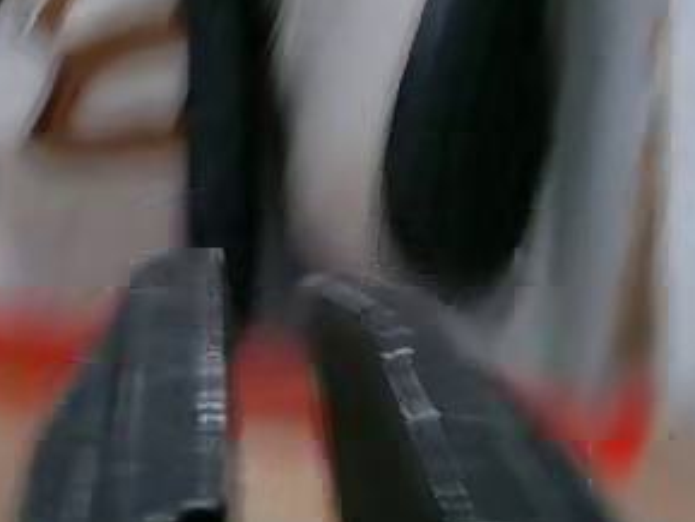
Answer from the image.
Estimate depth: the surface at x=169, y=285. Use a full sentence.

The surface at x=169, y=285 is at a depth of 9 cm.

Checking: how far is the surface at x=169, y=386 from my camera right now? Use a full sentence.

The surface at x=169, y=386 is at a depth of 7 cm.

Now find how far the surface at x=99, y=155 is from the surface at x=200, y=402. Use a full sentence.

A straight line from the surface at x=200, y=402 to the surface at x=99, y=155 would be 11 cm long.

